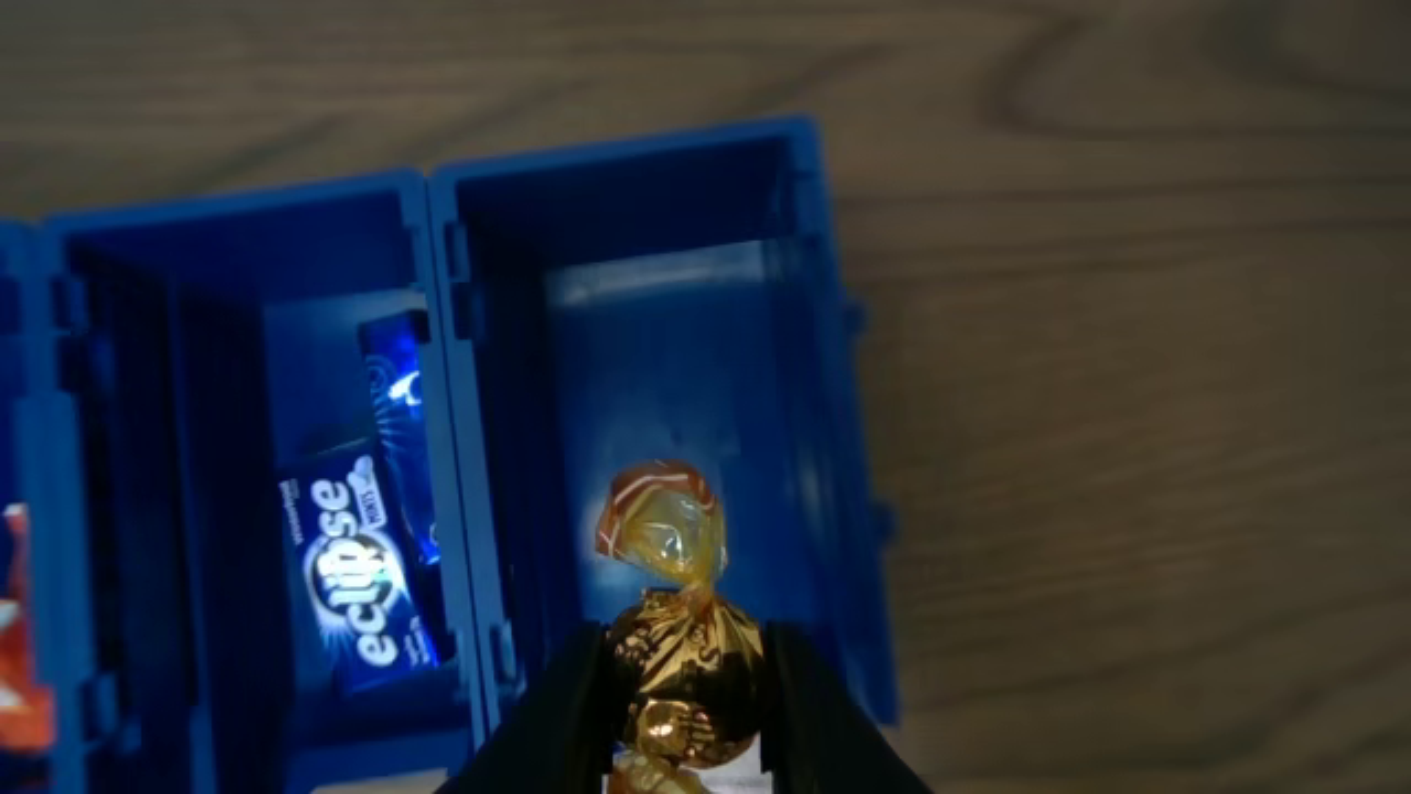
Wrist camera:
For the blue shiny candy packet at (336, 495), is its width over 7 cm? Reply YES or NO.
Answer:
NO
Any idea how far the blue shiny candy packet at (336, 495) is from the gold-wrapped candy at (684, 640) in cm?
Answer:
Around 18.6 cm
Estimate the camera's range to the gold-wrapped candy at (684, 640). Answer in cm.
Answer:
Around 8.4 cm
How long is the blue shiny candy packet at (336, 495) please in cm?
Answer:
Around 7.5 cm
